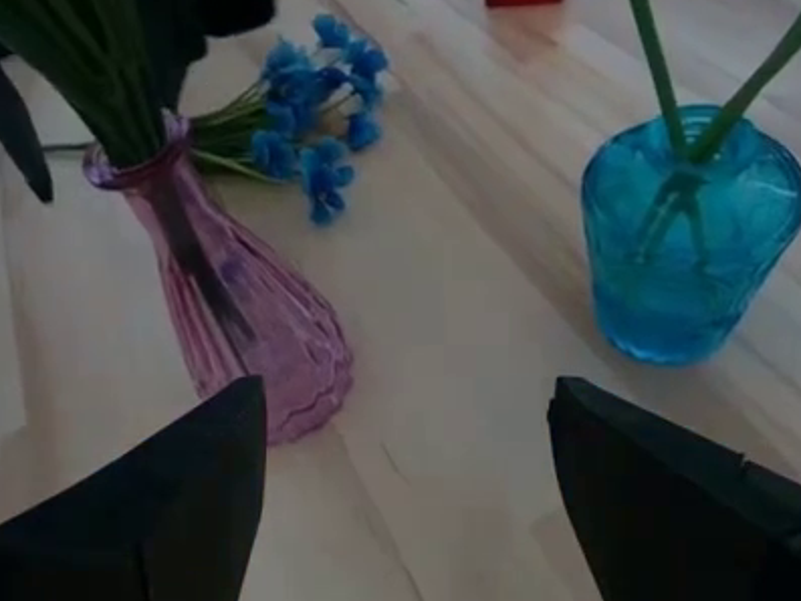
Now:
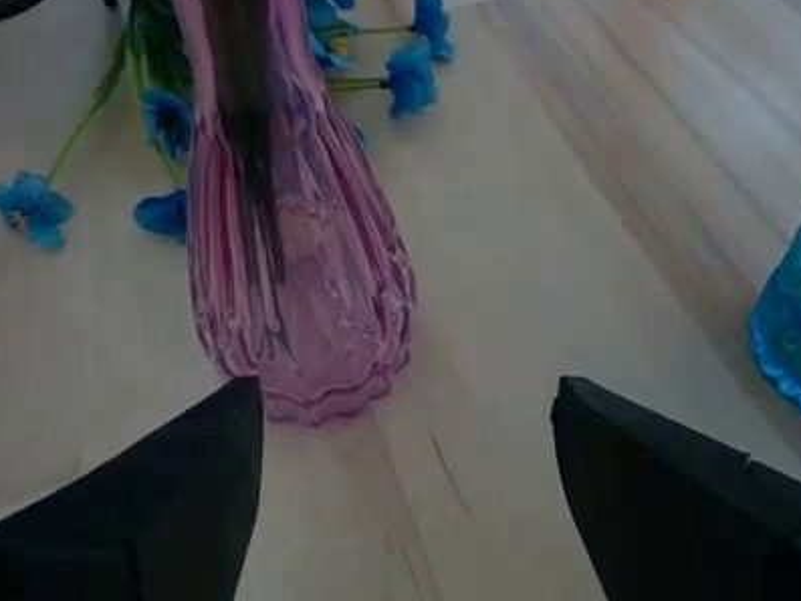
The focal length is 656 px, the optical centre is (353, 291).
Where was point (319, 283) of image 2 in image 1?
[267, 344]
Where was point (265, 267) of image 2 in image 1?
[225, 342]
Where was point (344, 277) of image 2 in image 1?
[281, 336]
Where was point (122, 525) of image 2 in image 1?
on the gripper
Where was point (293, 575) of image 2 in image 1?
[293, 548]
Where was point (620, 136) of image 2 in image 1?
[496, 184]
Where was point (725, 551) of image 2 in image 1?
on the gripper
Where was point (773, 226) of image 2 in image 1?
hidden
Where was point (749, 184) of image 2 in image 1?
hidden
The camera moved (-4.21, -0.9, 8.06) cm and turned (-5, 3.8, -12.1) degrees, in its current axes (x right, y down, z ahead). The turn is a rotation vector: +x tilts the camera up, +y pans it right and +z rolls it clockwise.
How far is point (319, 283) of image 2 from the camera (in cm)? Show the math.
Same point in image 1: (267, 344)
Lens distortion: small
Without the rotation = (267, 344) rotated by (5, -3.8, 12.1) degrees = (220, 263)
Shift in x = 220 - 319 = -99 px
Pixels from centre = 220 - 353 = -133 px
Depth = (focal length * move right - pixels from centre * move ahead) / shift = (656 * (-4.21) - (-133) * 8.06) / (-99) = (-2761.76 - (-1071.98)) / (-99) = -1689.78 / (-99) = 17.1 cm
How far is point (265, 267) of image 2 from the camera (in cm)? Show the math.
Same point in image 1: (225, 342)
Lens distortion: small
Without the rotation = (225, 342) rotated by (5, -3.8, 12.1) degrees = (178, 252)
Shift in x = 178 - 265 = -87 px
Pixels from centre = 178 - 353 = -175 px
Depth = (focal length * move right - pixels from centre * move ahead) / shift = (656 * (-4.21) - (-175) * 8.06) / (-87) = (-2761.76 - (-1410.5)) / (-87) = -1351.26 / (-87) = 15.5 cm
